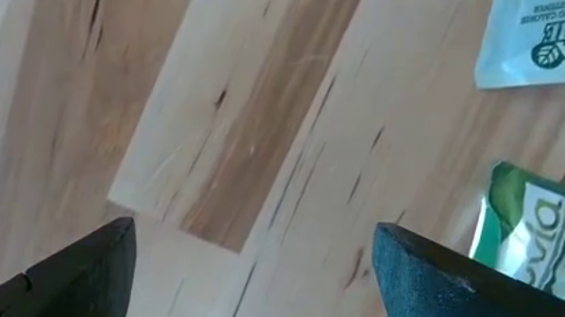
If the end effector should aim straight at the packet located at column 550, row 43, what in-plane move is needed, in cm? Use signs: + is right and down. -> 9.0, -4.6
How far must the jaws travel forward to reach the level of the packet located at column 550, row 43, in cm? -> 4.2
